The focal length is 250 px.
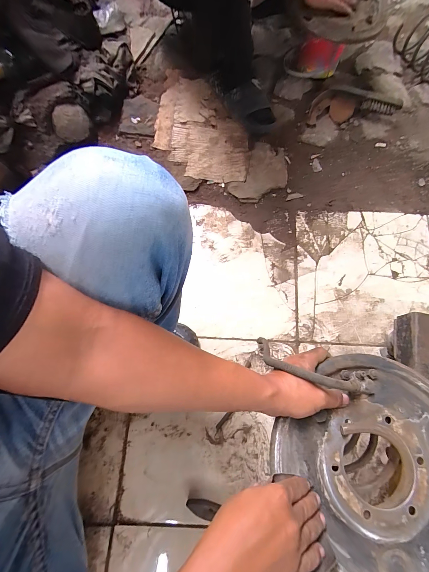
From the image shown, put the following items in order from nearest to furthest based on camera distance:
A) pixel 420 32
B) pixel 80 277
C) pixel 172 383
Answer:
pixel 80 277, pixel 172 383, pixel 420 32

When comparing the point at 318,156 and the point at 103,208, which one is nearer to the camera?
the point at 103,208

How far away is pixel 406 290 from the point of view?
2.086 feet

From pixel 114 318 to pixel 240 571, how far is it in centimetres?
22.5

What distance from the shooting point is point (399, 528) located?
267 mm

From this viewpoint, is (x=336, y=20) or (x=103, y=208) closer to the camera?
(x=103, y=208)

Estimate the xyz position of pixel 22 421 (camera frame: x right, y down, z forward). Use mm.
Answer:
(-198, 143, 279)

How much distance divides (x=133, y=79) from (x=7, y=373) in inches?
37.45

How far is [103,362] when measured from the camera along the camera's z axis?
214 mm

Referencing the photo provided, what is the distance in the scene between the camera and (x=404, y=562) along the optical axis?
0.263 m

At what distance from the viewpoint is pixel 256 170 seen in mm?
765

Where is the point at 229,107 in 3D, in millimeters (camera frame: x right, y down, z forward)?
(54, -560, 811)

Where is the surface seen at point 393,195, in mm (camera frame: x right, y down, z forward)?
(549, -273, 724)

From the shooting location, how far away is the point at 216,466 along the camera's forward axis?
0.564m

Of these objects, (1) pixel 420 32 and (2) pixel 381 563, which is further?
(1) pixel 420 32

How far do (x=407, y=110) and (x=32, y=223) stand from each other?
110.0 cm

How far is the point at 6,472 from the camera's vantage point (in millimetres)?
275

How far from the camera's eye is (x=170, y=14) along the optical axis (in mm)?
864

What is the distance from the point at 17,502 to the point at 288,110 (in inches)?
42.35

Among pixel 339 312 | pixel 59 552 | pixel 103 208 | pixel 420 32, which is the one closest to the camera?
pixel 103 208

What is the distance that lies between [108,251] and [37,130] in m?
0.747

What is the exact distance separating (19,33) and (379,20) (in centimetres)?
95.9

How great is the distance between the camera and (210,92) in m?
0.855
